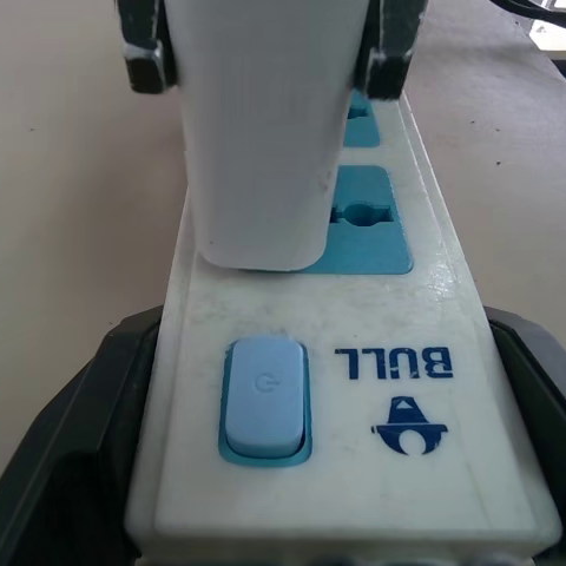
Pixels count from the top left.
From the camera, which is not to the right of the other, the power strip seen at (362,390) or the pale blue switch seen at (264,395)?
the pale blue switch
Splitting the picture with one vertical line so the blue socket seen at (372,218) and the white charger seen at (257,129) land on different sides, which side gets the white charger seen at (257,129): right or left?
left
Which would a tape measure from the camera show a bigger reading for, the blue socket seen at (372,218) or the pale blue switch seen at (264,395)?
the blue socket
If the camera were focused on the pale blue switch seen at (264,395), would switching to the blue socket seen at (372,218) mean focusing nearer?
no
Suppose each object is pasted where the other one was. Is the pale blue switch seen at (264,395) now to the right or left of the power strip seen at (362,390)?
right
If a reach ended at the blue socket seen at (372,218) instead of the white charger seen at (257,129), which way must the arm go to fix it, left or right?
left
